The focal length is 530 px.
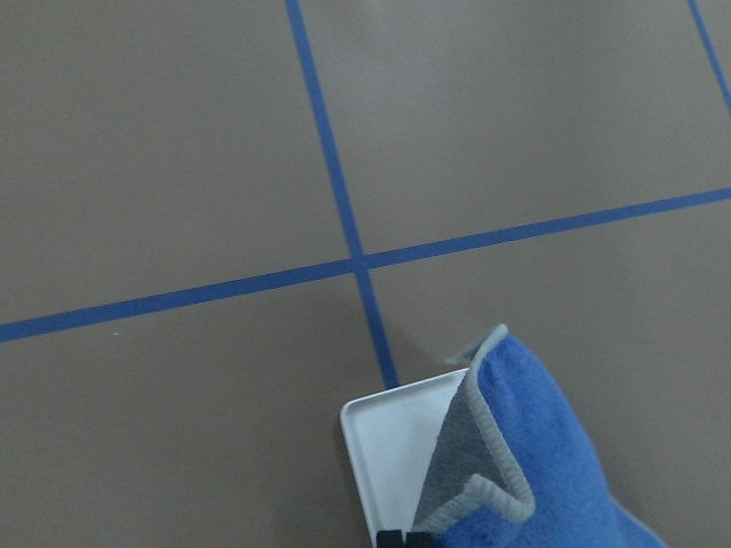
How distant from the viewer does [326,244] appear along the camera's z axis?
0.363 meters

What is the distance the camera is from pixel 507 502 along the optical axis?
182 mm

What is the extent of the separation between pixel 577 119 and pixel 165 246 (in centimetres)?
34.4

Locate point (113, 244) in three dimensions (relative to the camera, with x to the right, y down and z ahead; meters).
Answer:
(-0.154, -0.020, 0.325)

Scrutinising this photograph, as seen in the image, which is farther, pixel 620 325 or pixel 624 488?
pixel 620 325

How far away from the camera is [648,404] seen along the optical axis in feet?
1.357

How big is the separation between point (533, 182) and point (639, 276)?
118mm

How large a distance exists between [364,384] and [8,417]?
20.6cm

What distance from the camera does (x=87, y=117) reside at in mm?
334

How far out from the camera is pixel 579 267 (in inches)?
16.52

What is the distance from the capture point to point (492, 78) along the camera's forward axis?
430mm

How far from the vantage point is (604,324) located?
416mm

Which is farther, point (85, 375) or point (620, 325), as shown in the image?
point (620, 325)

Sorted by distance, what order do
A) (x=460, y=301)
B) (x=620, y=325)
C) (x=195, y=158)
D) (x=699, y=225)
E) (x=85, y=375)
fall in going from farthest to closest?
(x=699, y=225)
(x=620, y=325)
(x=460, y=301)
(x=195, y=158)
(x=85, y=375)

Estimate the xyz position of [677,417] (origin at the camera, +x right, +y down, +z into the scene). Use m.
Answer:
(0.247, 0.111, 0.419)

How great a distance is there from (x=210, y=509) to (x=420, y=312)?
0.183m

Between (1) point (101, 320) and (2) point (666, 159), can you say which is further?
(2) point (666, 159)

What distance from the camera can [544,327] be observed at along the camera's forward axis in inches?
15.75

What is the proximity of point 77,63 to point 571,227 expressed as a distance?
37.2 centimetres

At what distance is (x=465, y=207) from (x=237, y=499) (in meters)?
0.254

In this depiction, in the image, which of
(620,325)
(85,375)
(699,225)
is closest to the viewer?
(85,375)

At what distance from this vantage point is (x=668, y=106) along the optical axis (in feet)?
1.575

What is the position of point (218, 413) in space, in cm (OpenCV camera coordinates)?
(-9.0, 8.3, 32.4)
